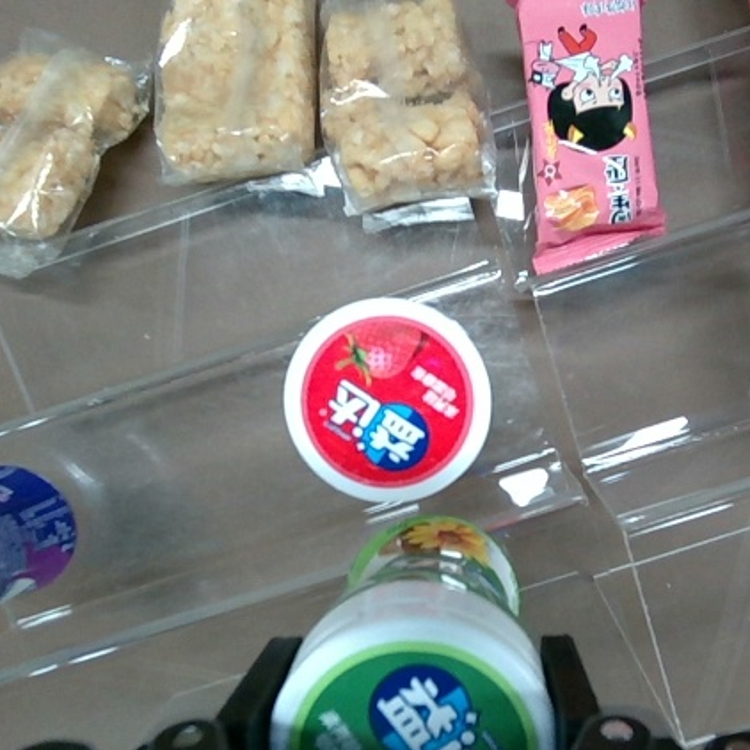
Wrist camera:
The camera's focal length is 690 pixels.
Q: the red lid how wide
A: Approx. 5.5 centimeters.
Q: How far back from the lens is the red lid?
A: Approx. 17.9 centimeters.
